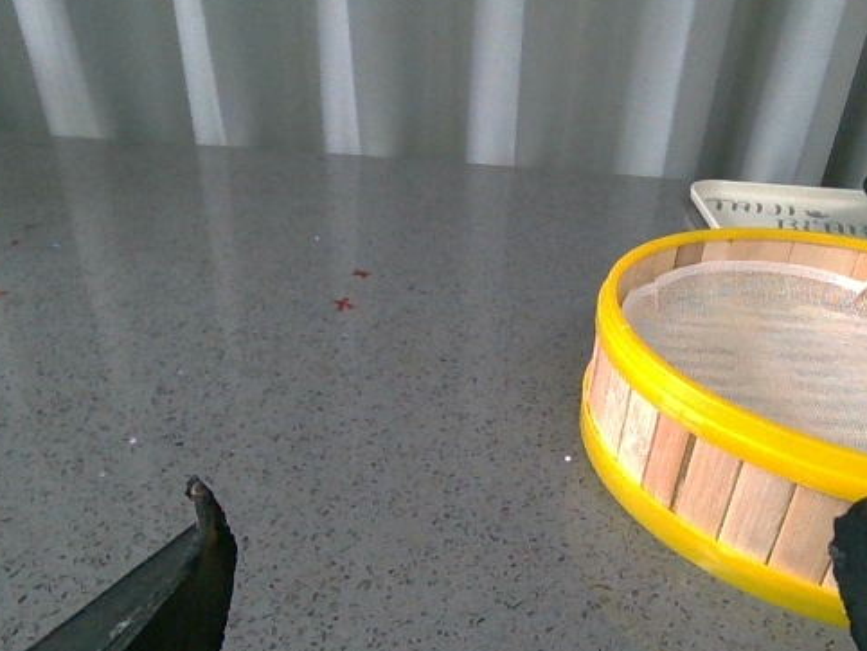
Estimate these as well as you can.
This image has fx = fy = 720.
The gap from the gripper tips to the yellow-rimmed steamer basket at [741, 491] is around 16 cm.
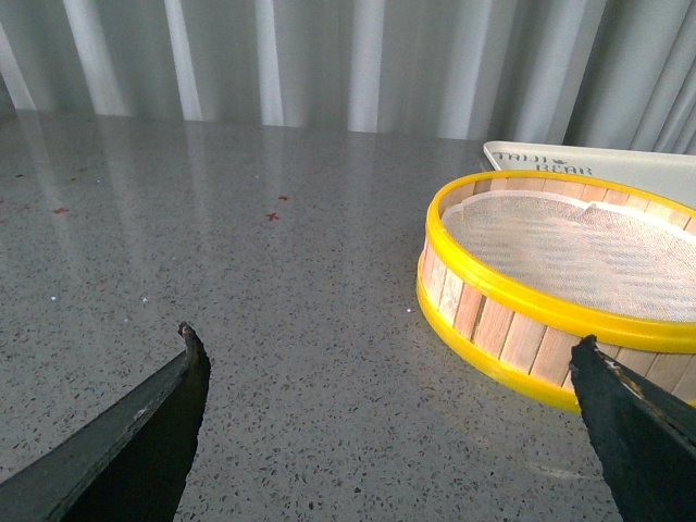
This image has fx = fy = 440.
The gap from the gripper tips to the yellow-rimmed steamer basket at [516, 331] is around 16 cm.
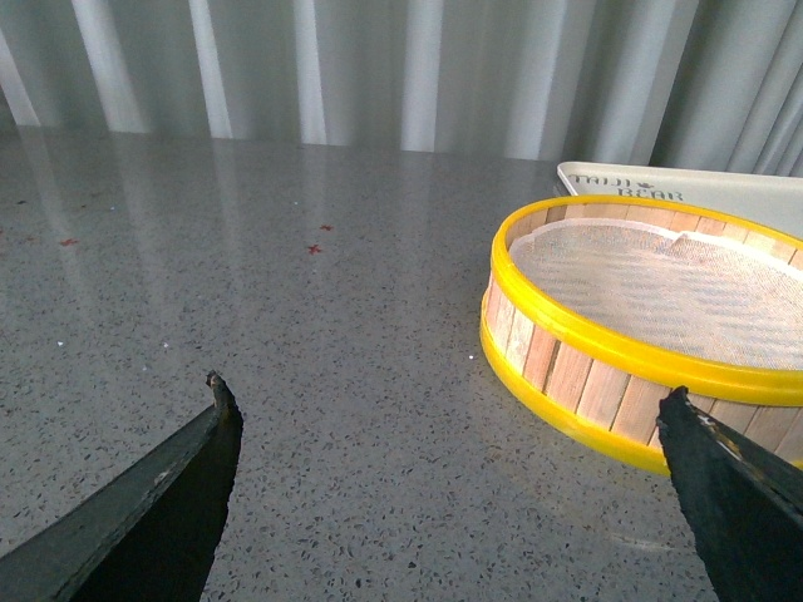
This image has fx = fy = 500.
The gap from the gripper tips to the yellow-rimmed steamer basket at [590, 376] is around 16 cm.
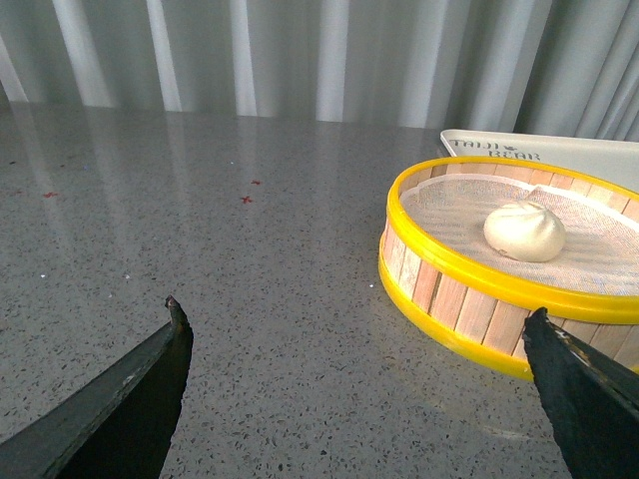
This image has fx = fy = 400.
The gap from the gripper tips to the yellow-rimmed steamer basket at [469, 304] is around 16 cm.
